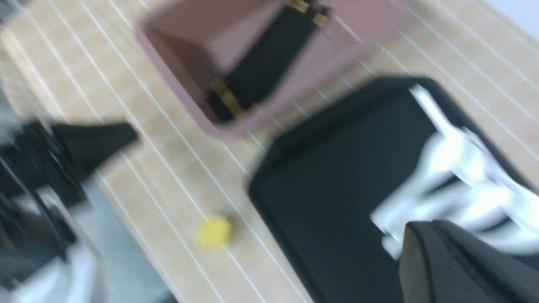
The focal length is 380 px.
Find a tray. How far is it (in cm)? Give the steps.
Position in the image: (337, 184)
Edges: (291, 264), (461, 110)
Apparent size = sqrt((461 - 291)**2 + (264 - 110)**2) = 229 px
Physical size ~ 30.5 cm
Depth = focal length * physical size / apparent size = 380 * 30.5 / 229 = 50.6 cm
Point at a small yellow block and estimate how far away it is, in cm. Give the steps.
Position in the image: (214, 232)
Edges: (198, 228), (231, 235)
Apparent size = sqrt((231 - 198)**2 + (235 - 228)**2) = 34 px
Physical size ~ 4.1 cm
Depth = focal length * physical size / apparent size = 380 * 4.1 / 34 = 45.8 cm
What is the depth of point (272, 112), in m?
0.462
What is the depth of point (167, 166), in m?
0.523
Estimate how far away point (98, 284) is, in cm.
50.0
